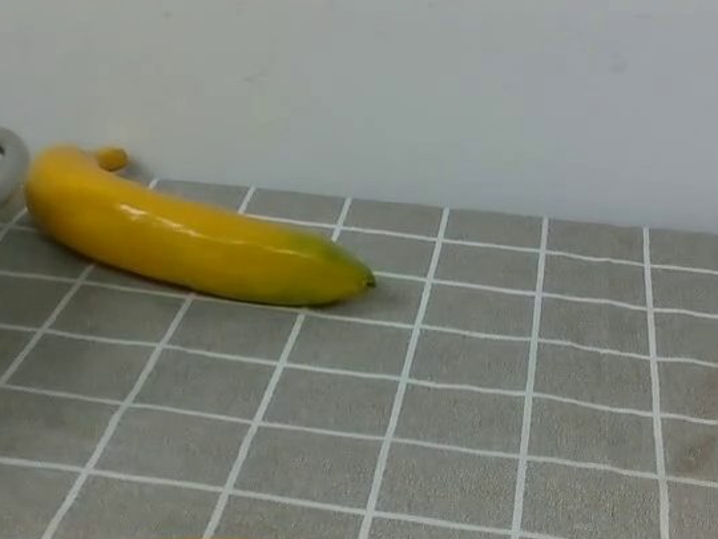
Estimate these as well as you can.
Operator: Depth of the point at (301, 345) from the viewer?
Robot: Approx. 48 cm.
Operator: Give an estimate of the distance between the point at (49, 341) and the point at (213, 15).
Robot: Approx. 18 cm.
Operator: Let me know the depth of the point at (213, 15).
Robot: Approx. 57 cm.
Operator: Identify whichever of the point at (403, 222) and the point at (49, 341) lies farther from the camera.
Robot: The point at (403, 222).
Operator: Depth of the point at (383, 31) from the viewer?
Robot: Approx. 56 cm.
